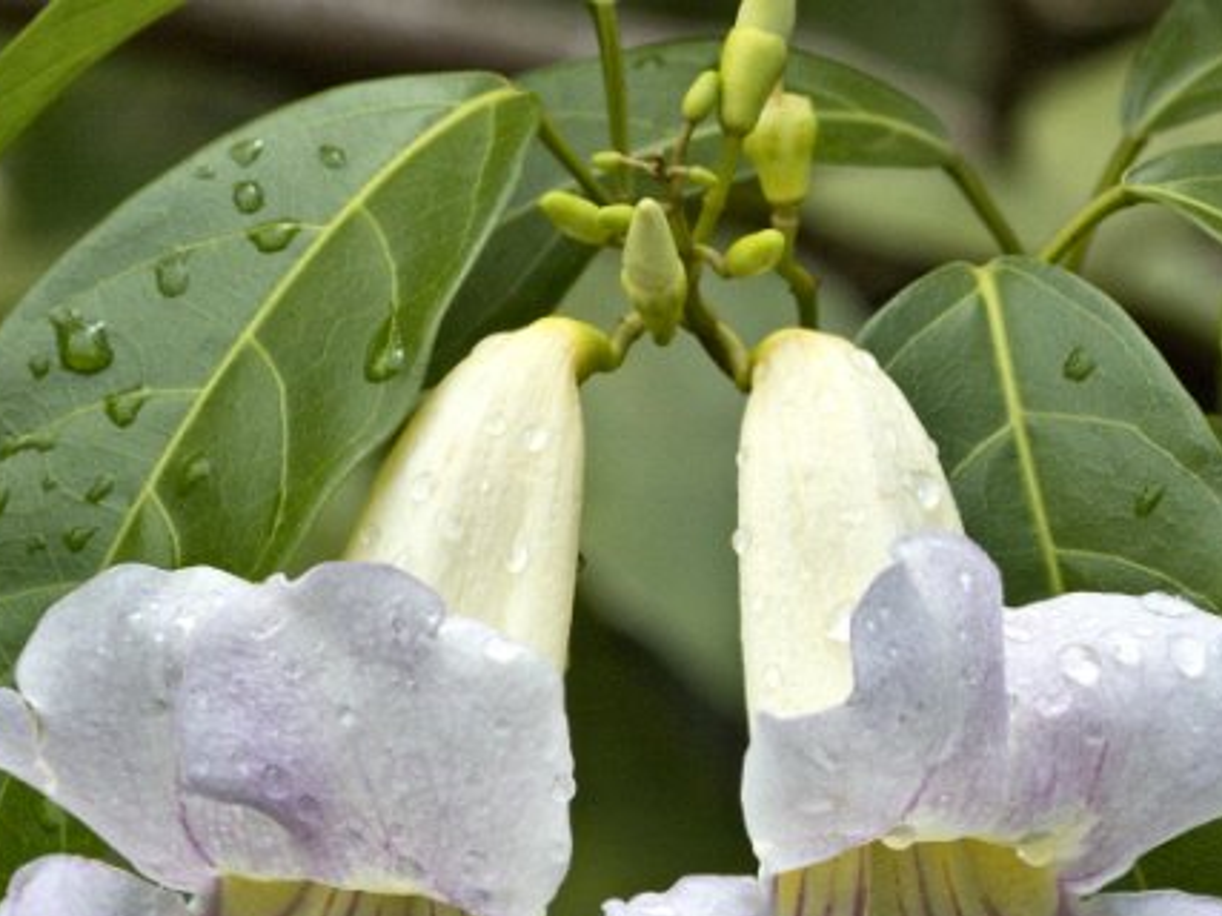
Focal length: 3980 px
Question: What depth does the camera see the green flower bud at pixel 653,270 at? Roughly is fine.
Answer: About 33 centimetres.

